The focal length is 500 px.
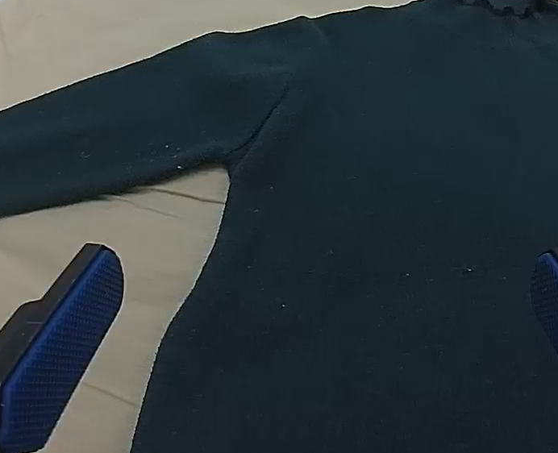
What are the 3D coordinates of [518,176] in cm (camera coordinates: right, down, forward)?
(18.4, -3.3, 35.6)

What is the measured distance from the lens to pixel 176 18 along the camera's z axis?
600 mm

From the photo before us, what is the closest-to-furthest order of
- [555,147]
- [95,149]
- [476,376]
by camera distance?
[476,376]
[555,147]
[95,149]

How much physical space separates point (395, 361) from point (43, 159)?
14.54 inches

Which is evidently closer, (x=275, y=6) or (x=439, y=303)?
(x=439, y=303)

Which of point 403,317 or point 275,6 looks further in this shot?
point 275,6

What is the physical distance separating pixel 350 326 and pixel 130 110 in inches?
12.64

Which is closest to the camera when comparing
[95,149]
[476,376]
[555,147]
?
[476,376]

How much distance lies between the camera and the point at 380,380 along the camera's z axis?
28.2cm

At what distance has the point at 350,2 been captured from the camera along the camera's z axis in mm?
579

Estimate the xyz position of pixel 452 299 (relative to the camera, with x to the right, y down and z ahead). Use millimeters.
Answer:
(109, 50, 307)

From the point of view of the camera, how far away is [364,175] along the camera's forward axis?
1.258 ft

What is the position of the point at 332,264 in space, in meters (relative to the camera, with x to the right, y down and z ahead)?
(0.036, 0.026, 0.338)

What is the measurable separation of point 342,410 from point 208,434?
0.078 meters

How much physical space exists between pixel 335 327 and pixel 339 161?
0.477ft

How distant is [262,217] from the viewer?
1.214 ft

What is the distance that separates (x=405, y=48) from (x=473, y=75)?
0.081m

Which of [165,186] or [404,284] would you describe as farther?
[165,186]

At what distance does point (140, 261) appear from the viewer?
392 millimetres

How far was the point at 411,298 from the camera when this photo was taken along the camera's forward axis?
1.027 ft

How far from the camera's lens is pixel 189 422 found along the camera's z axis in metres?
0.280

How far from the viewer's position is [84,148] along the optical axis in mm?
459

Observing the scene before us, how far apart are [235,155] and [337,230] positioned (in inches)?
5.10
